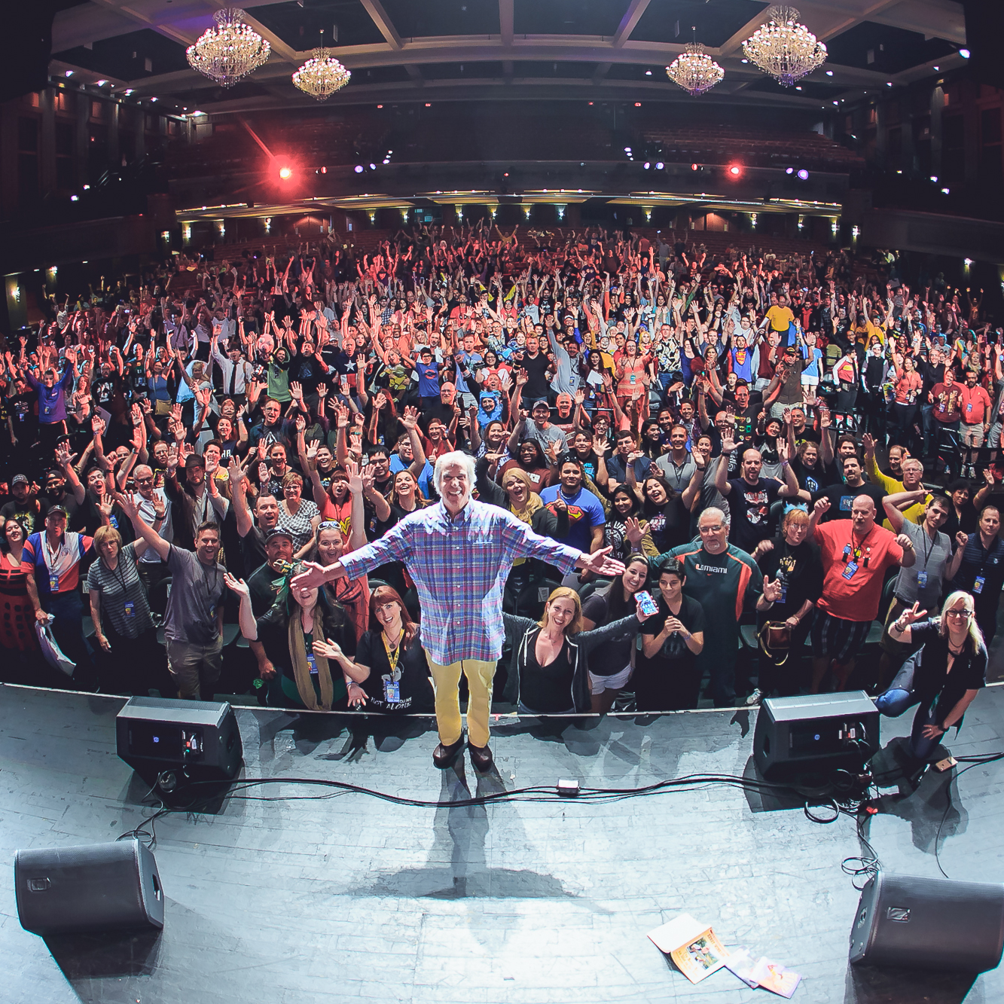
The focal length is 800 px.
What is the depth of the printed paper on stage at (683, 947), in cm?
243.4
